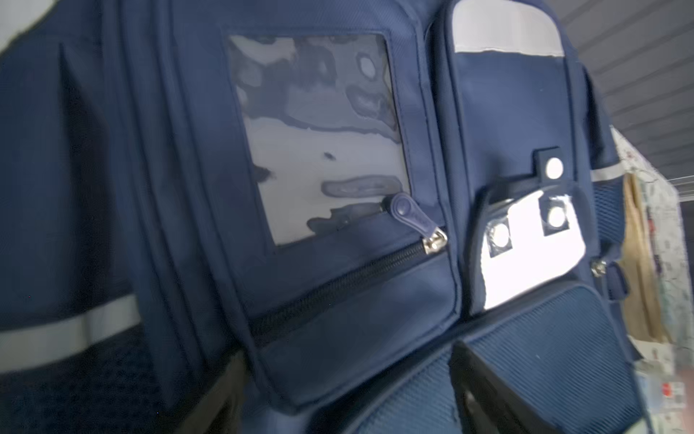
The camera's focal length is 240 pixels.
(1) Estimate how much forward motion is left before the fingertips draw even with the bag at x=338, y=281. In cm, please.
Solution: about 2.5 centimetres
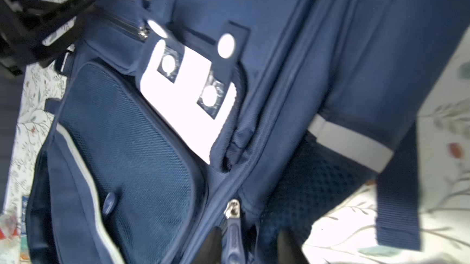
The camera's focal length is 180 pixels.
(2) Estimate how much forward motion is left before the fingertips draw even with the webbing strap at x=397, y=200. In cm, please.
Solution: about 3.0 centimetres
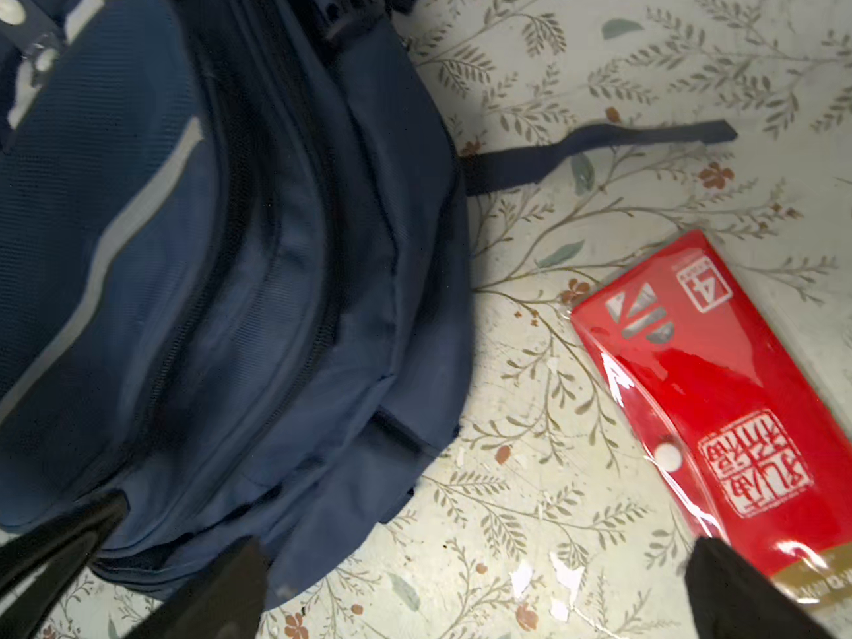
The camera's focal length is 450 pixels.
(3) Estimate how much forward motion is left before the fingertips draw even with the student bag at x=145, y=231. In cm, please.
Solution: about 10.6 centimetres
